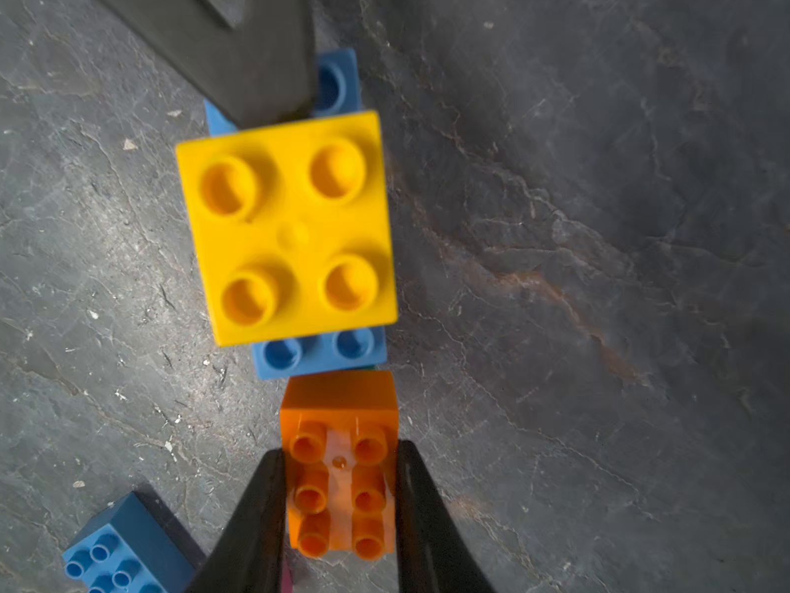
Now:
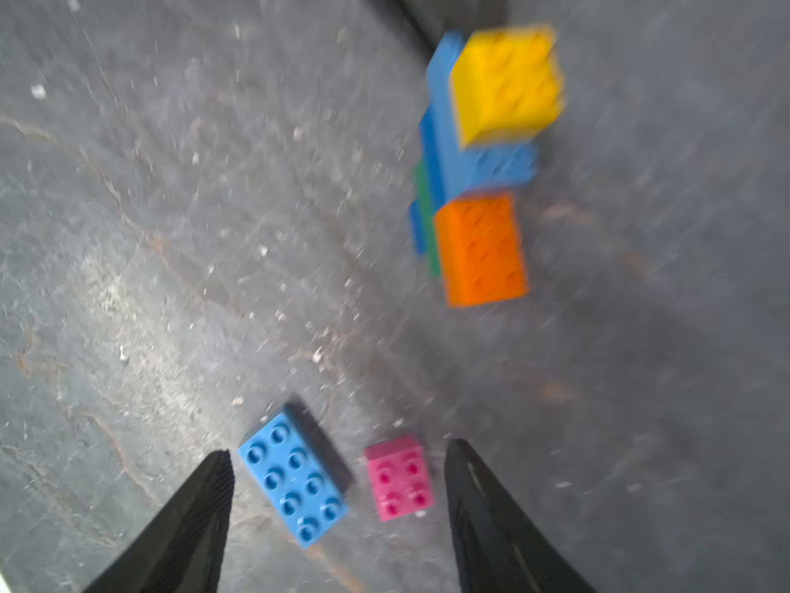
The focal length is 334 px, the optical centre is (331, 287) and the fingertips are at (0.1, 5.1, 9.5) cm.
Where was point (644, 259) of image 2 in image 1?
[636, 359]
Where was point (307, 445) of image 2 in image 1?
[141, 556]
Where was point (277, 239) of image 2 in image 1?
[110, 301]
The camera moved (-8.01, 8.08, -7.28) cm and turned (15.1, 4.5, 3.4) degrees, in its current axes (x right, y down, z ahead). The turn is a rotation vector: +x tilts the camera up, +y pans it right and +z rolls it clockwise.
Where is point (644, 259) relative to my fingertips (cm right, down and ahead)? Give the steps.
Same point in image 1: (636, 359)
Lens distortion: small
Corrected for the turn = (636, 359) rotated by (-15.1, -4.5, -3.4) degrees = (621, 432)
Shift in y = 432 − 259 = 173 px
Pixels from centre = 432 − 287 = 145 px
Depth = (focal length × move down − pixels from centre × move ahead) ÷ shift = (334 × 8.08 − 145 × (-7.28)) ÷ 173 = (2698.72 − (-1055.6)) ÷ 173 = 3754.32 ÷ 173 = 21.7 cm
Right of the camera = (x − centre x) × depth ÷ focal length = (644 − 331) × 21.7 ÷ 334 = 20.3 cm
Down from the camera = (y − centre y) × depth ÷ focal length = (259 − 287) × 21.7 ÷ 334 = -1.8 cm
Offset = (right, down, depth) − fingertips = (20.3, -1.8, 21.7) − (0.1, 5.1, 9.5) = (20.2, -6.9, 12.2) cm
Between the fingers? no
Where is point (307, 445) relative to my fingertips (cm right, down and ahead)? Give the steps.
Same point in image 1: (141, 556)
Lens distortion: small
Corrected for the turn = (141, 556) rotated by (-15.1, -4.5, -3.4) degrees = (57, 791)
Shift in y = 791 − 445 = 346 px
Pixels from centre = 791 − 287 = 504 px
Depth = (focal length × move down − pixels from centre × move ahead) ÷ shift = (334 × 8.08 − 504 × (-7.28)) ÷ 346 = (2698.72 − (-3669.12)) ÷ 346 = 6367.84 ÷ 346 = 18.4 cm
Right of the camera ≈ -1.3 cm
Down from the camera ≈ 8.1 cm
Offset = (right, down, depth) − fingertips = (-1.3, 8.1, 18.4) − (0.1, 5.1, 9.5) = (-1.4, 3.0, 8.9) cm
Between the fingers? no
